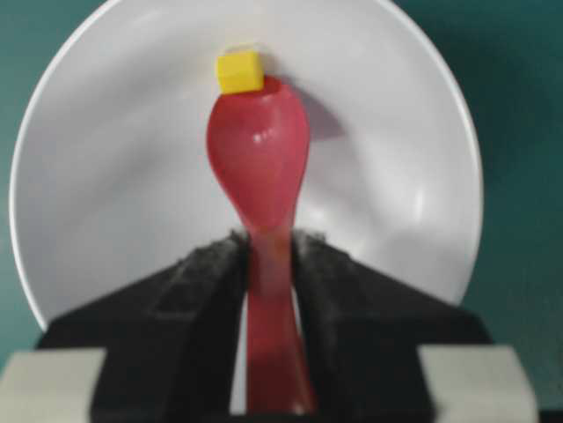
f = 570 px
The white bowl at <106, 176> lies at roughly 20.4 centimetres from the camera.
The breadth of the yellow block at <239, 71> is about 1.5 centimetres.
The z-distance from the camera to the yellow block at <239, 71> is 19.2 centimetres.
